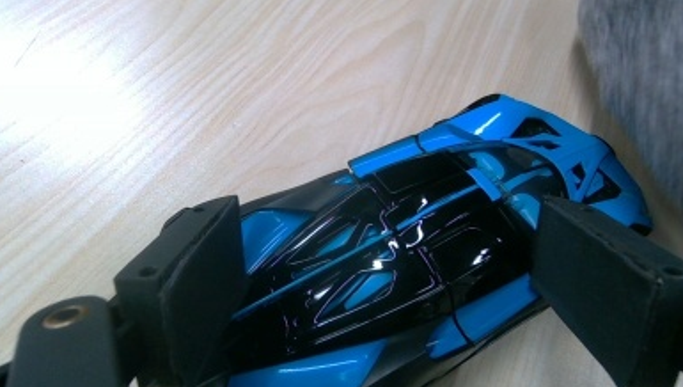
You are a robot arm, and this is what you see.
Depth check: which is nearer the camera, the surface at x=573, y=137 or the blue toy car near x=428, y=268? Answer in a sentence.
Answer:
Between the surface at x=573, y=137 and the blue toy car near x=428, y=268, the lens is nearest to the blue toy car near x=428, y=268.
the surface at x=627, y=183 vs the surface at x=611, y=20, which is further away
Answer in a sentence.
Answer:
Given the surface at x=627, y=183 and the surface at x=611, y=20, the farther one from the lens is the surface at x=611, y=20.
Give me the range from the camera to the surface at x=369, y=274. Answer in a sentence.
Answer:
In this image, the depth of the surface at x=369, y=274 is roughly 3.7 inches.
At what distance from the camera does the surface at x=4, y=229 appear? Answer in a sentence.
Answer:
The estimated depth of the surface at x=4, y=229 from the camera is 5.5 inches.
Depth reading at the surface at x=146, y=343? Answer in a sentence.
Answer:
Measured from the camera, the surface at x=146, y=343 is 2.5 inches away.
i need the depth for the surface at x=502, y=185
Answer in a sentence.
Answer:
The z-distance from the camera to the surface at x=502, y=185 is 4.1 inches.
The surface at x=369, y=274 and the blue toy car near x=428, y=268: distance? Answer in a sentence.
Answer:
The real-world distance between the surface at x=369, y=274 and the blue toy car near x=428, y=268 is approximately 0.6 inches.
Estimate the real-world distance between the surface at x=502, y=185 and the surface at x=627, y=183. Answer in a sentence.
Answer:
As the crow flies, the surface at x=502, y=185 to the surface at x=627, y=183 is 1.9 inches.
